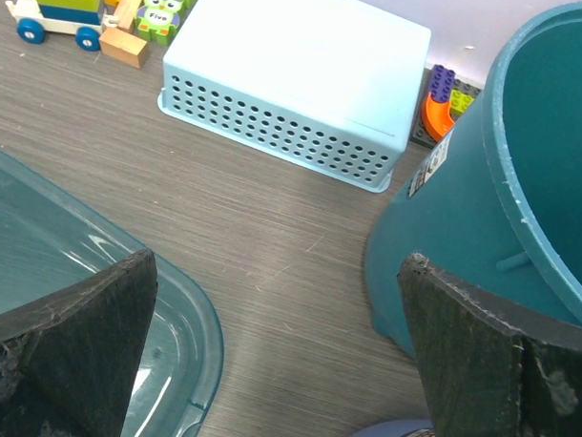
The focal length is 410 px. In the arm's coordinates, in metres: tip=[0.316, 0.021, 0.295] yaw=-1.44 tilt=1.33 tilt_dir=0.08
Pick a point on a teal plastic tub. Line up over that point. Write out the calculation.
Teal plastic tub: at (544, 203)
Where the gripper would land: (225, 355)
Error right in the image: about 0.299 m
Error up in the image: about 0.136 m
Image right, in the arm's axes = (cos(yaw), sin(yaw)) = (cos(-1.44), sin(-1.44)) = (0.130, -0.991)
Image up, in the arm's axes = (-sin(yaw), cos(yaw)) = (0.991, 0.130)
Move = error right * image right + error up * image up = 0.299 * (0.130, -0.991) + 0.136 * (0.991, 0.130) = (0.174, -0.279) m
New position = tip + move = (0.316, 0.021) + (0.174, -0.279) = (0.490, -0.258) m
Length of the move = sqrt(0.174^2 + (-0.279)^2) = 0.329 m
Already lined up (within 0.02 m)? 0.329 >= 0.02, so no
